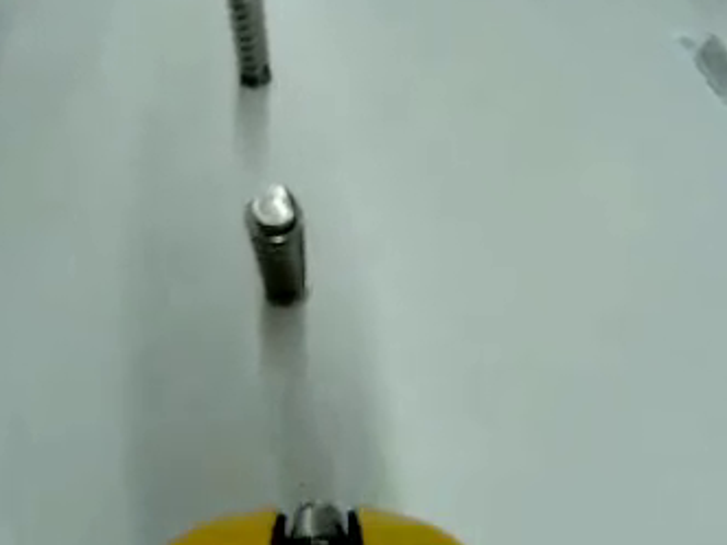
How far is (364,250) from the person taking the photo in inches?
6.92

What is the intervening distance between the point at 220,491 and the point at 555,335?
5.40 inches

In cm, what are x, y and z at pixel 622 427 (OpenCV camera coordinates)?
(10.7, 6.1, 15.8)

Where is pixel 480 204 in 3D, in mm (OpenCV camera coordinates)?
(50, -29, 190)

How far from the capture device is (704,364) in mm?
173

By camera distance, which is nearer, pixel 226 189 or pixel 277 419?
pixel 277 419

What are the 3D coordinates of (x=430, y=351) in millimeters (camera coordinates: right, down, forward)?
(24, 28, 163)

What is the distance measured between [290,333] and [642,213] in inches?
7.08

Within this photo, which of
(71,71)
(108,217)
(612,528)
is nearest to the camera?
(612,528)

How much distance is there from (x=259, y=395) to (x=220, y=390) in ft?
0.046

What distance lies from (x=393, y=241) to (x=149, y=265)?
0.313 ft

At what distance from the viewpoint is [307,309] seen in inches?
6.46

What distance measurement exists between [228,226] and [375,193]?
60mm

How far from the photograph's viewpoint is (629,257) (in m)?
0.189

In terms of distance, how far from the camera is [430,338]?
0.540ft

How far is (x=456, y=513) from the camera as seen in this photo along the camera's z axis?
141 millimetres

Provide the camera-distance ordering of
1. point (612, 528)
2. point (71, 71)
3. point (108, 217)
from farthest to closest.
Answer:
point (71, 71), point (108, 217), point (612, 528)

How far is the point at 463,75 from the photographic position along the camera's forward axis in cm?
22.1

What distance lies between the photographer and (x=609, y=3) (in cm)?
28.5

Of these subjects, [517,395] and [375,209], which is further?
[375,209]

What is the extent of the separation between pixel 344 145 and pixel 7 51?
246 mm

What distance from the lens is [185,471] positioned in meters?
0.137

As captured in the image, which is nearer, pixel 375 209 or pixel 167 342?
pixel 167 342
